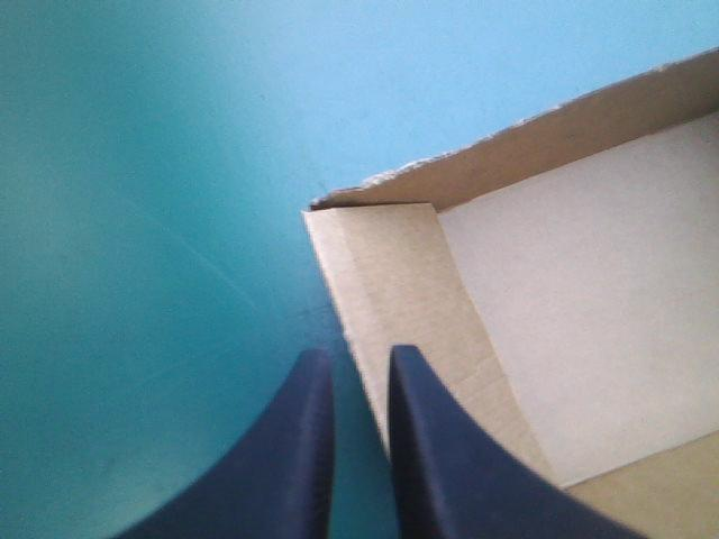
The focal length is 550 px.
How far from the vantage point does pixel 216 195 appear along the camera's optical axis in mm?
368

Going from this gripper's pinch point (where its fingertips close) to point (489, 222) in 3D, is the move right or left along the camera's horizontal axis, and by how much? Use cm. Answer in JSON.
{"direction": "right", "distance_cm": 8.2}

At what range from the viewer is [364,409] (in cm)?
33.9

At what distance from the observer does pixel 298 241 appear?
1.181ft

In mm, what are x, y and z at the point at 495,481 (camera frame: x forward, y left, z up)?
(69, -17, -30)

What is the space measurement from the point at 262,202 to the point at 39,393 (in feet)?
0.605

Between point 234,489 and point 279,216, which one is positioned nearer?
point 234,489

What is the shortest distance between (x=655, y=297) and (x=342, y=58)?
0.810 ft

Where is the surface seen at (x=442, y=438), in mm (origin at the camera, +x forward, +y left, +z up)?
(81, -13, -28)

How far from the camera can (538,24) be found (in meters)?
0.371

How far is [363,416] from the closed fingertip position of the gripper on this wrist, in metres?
0.232

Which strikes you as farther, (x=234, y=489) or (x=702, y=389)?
(x=702, y=389)

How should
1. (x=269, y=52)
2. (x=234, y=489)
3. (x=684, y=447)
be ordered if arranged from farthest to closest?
(x=269, y=52)
(x=684, y=447)
(x=234, y=489)

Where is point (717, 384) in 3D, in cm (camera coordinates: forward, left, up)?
(31.7, -20.4, -8.1)

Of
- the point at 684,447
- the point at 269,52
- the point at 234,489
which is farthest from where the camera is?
the point at 269,52

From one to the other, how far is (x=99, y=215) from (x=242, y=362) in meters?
0.138

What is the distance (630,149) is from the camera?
1.129ft

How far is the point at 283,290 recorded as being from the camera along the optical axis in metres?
0.355

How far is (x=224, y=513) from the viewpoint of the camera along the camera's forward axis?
0.063 metres

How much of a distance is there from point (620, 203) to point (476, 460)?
30.6cm

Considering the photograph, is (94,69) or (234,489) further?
(94,69)

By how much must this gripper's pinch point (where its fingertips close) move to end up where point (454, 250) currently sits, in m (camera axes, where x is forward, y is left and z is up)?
(0.222, -0.060, 0.026)

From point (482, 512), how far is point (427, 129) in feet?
1.059

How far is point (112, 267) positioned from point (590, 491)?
313 millimetres

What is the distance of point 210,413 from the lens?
0.345 metres

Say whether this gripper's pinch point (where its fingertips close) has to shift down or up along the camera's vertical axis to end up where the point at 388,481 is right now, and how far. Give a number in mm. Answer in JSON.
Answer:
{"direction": "down", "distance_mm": 111}

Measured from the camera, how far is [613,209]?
1.111 feet
